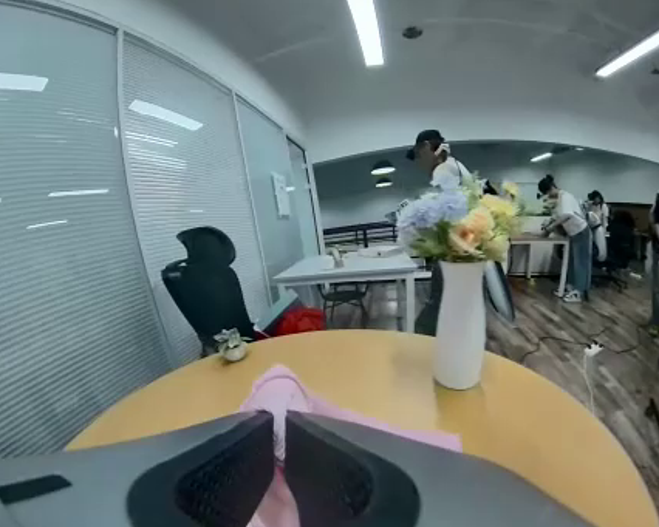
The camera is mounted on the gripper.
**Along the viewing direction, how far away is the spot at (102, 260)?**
2.2 feet

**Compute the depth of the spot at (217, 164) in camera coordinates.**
4.9 feet

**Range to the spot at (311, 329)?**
3.2 feet

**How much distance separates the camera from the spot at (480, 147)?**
12.6 feet

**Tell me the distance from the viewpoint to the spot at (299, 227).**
9.9 feet

